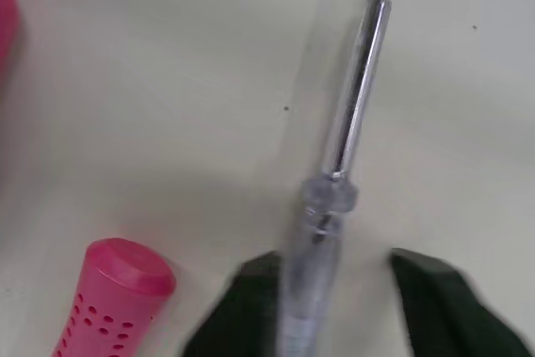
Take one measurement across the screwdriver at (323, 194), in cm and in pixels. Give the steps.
Physical size ≈ 1.3 cm
Endpoints: (302, 189), (354, 202)
Size in pixels = √((354 - 302)² + (202 - 189)²) = 54 px
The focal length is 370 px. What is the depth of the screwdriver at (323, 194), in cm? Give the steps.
Depth = focal length × physical size / size in pixels = 370 × 1.3 / 54 = 8.9 cm
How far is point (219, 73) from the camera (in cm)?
8.3
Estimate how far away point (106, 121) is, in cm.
8.4
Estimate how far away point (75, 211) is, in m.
0.094
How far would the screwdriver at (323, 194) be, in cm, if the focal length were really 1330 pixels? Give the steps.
Depth = focal length × physical size / size in pixels = 1330 × 1.3 / 54 = 32.0 cm
